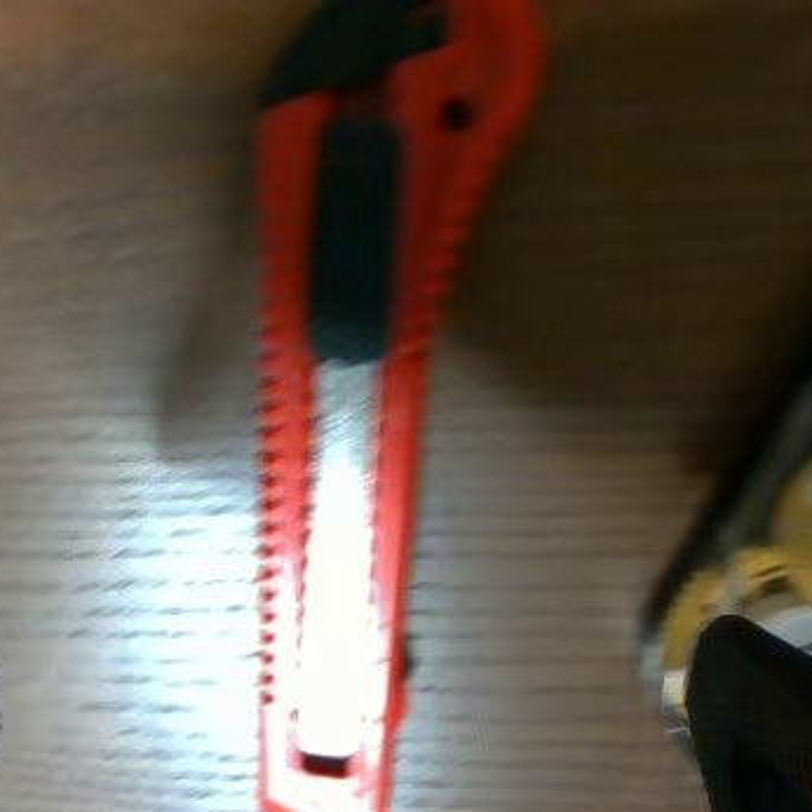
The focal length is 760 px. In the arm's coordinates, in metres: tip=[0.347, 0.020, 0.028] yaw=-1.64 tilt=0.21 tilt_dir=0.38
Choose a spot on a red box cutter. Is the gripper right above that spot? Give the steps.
Red box cutter: pixel (357, 423)
Spot straight below the gripper: (334, 575)
Error right in the picture: about 0.004 m
Error up in the picture: about 0.026 m
Picture right, in the arm's axes = (cos(yaw), sin(yaw)) = (cos(-1.64), sin(-1.64)) = (-0.069, -0.998)
Picture up, in the arm's axes = (-sin(yaw), cos(yaw)) = (0.998, -0.069)
Move = error right * picture right + error up * picture up = 0.004 * (-0.069, -0.998) + 0.026 * (0.998, -0.069) = (0.026, -0.006) m
New position = tip + move = (0.347, 0.020) + (0.026, -0.006) = (0.373, 0.014) m
Distance to move = sqrt(0.026^2 + (-0.006)^2) = 0.027 m
Lined up (within 0.02 m)? 0.027 >= 0.02, so no
